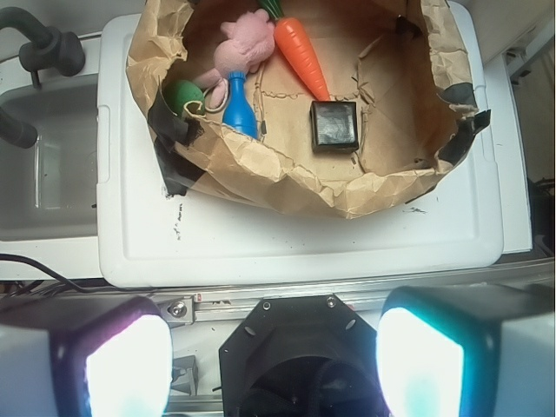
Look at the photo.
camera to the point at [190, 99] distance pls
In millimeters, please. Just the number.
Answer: 255
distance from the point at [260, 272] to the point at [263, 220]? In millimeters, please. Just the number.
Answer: 51
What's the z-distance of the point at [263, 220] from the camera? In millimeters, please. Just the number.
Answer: 282
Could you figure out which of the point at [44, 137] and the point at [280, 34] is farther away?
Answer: point at [44, 137]
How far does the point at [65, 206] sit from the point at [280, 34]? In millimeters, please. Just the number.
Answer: 287
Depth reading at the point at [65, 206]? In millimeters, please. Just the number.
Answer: 303
